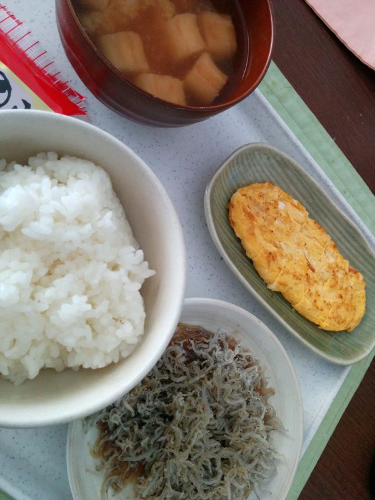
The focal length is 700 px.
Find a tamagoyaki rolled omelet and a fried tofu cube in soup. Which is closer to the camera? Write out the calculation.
Tamagoyaki rolled omelet: pixel (297, 256), depth ~ 41.0 cm
Fried tofu cube in soup: pixel (204, 80), depth ~ 36.3 cm
Compare the depths: 36.3 < 41.0
Answer: fried tofu cube in soup
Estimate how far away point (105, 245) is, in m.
0.302
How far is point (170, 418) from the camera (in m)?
0.369
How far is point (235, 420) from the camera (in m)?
0.379
